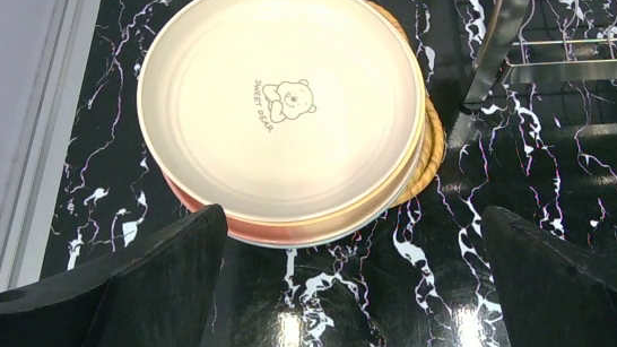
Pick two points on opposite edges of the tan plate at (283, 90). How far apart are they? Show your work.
True size ≈ 19.7 cm
Opposite edges: (138, 100), (424, 100)
Size in the image = 424 - 138 = 286 px
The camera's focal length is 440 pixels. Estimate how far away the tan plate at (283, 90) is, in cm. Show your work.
Distance from the camera = focal length × true size / size in the image = 440 × 19.7 / 286 = 30.3 cm
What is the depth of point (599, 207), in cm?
37.5
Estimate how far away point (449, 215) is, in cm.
37.8
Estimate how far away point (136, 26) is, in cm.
45.2
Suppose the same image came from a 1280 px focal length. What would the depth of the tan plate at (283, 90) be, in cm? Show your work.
Distance from the camera = focal length × true size / size in the image = 1280 × 19.7 / 286 = 88.2 cm
